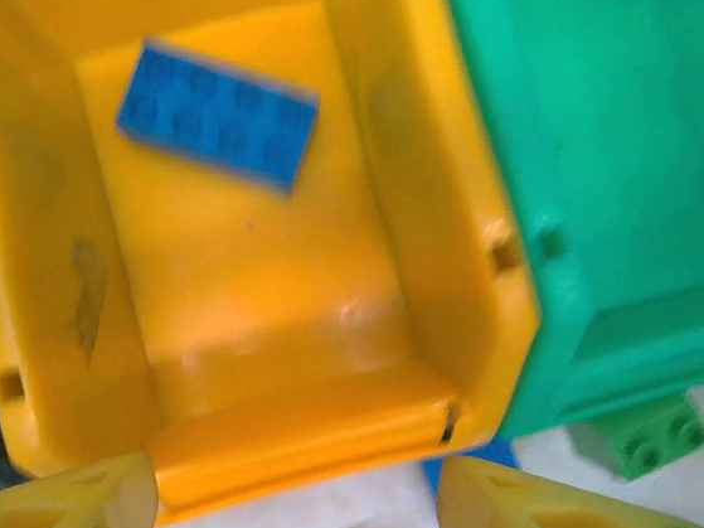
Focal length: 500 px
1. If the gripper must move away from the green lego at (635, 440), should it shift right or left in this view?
left
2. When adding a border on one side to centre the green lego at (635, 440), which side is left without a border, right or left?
left
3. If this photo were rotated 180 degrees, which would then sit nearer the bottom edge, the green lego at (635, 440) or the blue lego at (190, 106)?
the blue lego
